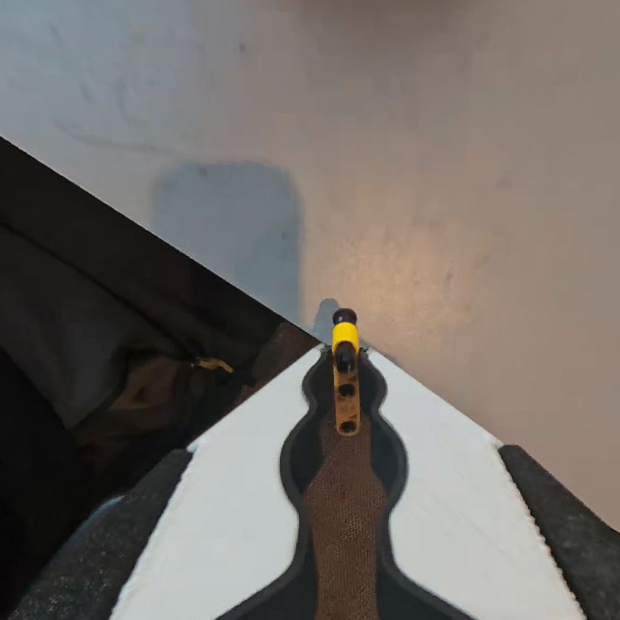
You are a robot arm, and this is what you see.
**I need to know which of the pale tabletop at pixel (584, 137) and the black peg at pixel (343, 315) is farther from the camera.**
Of the pale tabletop at pixel (584, 137) and the black peg at pixel (343, 315), the camera is farther from the pale tabletop.

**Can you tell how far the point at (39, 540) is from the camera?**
The camera is separated from the point at (39, 540) by 317 mm.

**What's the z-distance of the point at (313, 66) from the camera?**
The camera's distance to the point at (313, 66) comes out to 173 mm.

